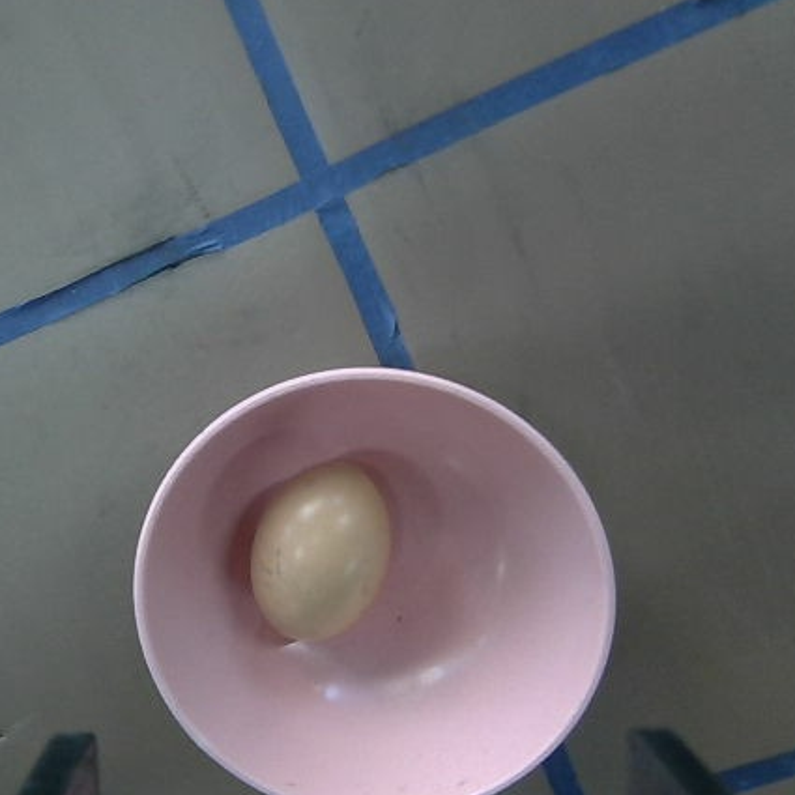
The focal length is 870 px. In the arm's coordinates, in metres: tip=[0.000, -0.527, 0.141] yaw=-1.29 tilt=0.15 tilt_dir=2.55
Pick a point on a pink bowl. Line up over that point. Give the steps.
Pink bowl: at (509, 700)
Spot straight below the gripper: (370, 559)
Error right in the image ≈ 0.043 m
Error up in the image ≈ -0.042 m
Image right, in the arm's axes = (cos(yaw), sin(yaw)) = (cos(-1.29), sin(-1.29)) = (0.277, -0.961)
Image up, in the arm's axes = (-sin(yaw), cos(yaw)) = (0.961, 0.277)
Move = error right × image right + error up × image up = 0.043 × (0.277, -0.961) + (-0.042) × (0.961, 0.277) = (-0.028, -0.053) m
Goal = tip + move = (0.000, -0.527) + (-0.028, -0.053) = (-0.028, -0.580) m
Length of the move = √((-0.028)² + (-0.053)²) = 0.060 m
Lined up before the move (within 0.02 m)? 0.060 ≥ 0.02, so no
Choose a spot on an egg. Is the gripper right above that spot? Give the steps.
Egg: at (324, 549)
Spot straight below the gripper: (370, 559)
Error right in the image ≈ -0.013 m
Error up in the image ≈ 0.004 m
Image right, in the arm's axes = (cos(yaw), sin(yaw)) = (cos(-1.29), sin(-1.29)) = (0.277, -0.961)
Image up, in the arm's axes = (-sin(yaw), cos(yaw)) = (0.961, 0.277)
Move = error right × image right + error up × image up = -0.013 × (0.277, -0.961) + 0.004 × (0.961, 0.277) = (0.000, 0.014) m
Goal = tip + move = (0.000, -0.527) + (0.000, 0.014) = (0.000, -0.513) m
Length of the move = √(0.000² + 0.014²) = 0.014 m
Lined up (within 0.02 m)? 0.014 < 0.02, so yes
